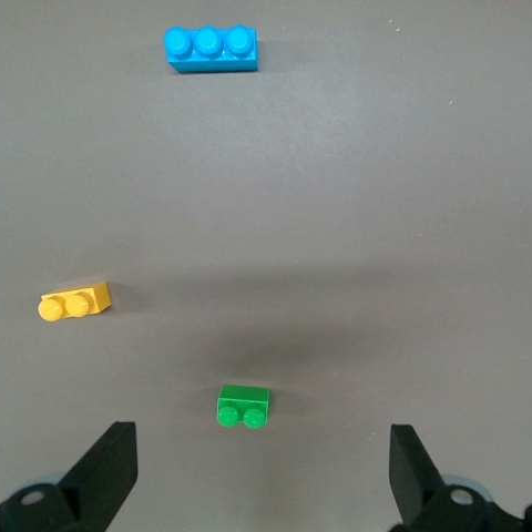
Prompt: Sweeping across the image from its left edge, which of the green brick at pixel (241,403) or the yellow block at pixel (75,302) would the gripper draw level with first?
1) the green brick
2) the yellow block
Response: 2

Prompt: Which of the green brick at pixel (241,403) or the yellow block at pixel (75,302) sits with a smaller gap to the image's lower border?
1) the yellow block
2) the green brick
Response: 2

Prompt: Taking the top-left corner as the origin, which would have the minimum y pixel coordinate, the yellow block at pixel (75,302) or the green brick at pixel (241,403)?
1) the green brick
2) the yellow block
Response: 2

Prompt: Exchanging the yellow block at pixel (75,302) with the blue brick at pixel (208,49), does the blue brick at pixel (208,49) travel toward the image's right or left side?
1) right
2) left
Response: 2

